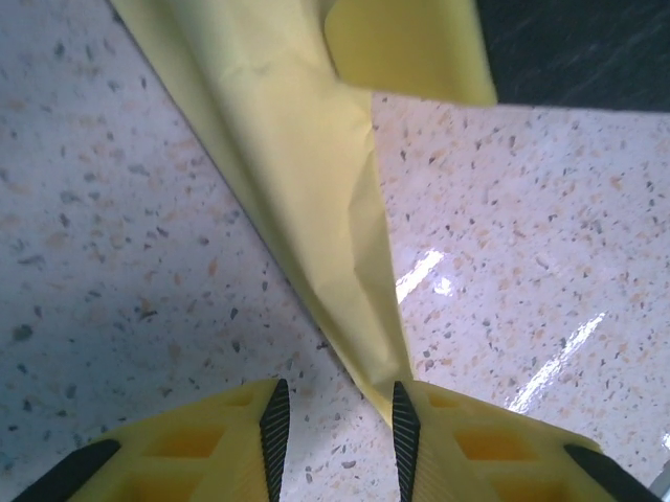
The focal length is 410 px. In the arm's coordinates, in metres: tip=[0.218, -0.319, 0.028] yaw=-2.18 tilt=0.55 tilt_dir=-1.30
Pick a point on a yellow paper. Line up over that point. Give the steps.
Yellow paper: at (285, 130)
Where the gripper would land: (317, 375)
Offset right in the picture ≈ -0.010 m
Offset up in the picture ≈ 0.061 m
Picture right, in the arm's axes = (cos(yaw), sin(yaw)) = (cos(-2.18), sin(-2.18)) = (-0.572, -0.820)
Picture up, in the arm's axes = (-sin(yaw), cos(yaw)) = (0.820, -0.572)
Move = offset right · picture right + offset up · picture up = -0.010 · (-0.572, -0.820) + 0.061 · (0.820, -0.572) = (0.056, -0.027) m
Goal = tip + move = (0.218, -0.319) + (0.056, -0.027) = (0.274, -0.346) m
Distance to move = √(0.056² + (-0.027)²) = 0.062 m
Lined up already (within 0.02 m)? 0.062 ≥ 0.02, so no
